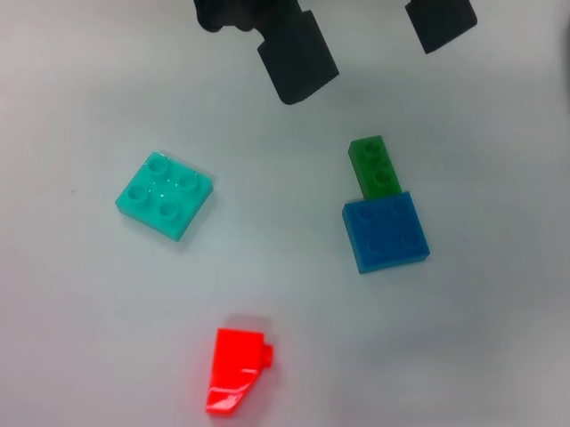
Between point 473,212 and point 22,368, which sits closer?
point 22,368

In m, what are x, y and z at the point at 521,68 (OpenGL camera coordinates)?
(0.123, 0.079, -0.291)

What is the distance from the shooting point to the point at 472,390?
0.733 feet

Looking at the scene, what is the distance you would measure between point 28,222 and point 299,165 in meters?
0.124

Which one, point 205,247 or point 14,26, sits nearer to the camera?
point 205,247

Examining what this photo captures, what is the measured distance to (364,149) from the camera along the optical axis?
25.1cm

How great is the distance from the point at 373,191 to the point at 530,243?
0.252 ft

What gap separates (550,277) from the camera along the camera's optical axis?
0.245m

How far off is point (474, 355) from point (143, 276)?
0.473 ft

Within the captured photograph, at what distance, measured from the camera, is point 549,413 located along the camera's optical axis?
0.222m

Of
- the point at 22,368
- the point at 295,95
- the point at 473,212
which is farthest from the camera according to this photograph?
the point at 473,212

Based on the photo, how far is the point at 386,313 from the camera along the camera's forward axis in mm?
234

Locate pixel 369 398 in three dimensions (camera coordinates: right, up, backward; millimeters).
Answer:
(32, -74, -219)

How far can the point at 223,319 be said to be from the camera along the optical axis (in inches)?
8.97

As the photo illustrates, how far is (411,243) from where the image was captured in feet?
0.776

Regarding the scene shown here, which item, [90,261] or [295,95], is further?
[90,261]

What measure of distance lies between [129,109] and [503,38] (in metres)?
0.203

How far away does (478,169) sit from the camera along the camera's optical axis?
0.265m

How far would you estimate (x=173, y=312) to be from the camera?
0.746ft

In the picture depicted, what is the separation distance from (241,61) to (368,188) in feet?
0.320

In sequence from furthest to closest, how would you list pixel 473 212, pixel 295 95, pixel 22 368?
pixel 473 212
pixel 22 368
pixel 295 95

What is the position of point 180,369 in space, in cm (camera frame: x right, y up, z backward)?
(-4.4, -6.2, -21.9)

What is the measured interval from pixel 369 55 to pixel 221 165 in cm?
10.2
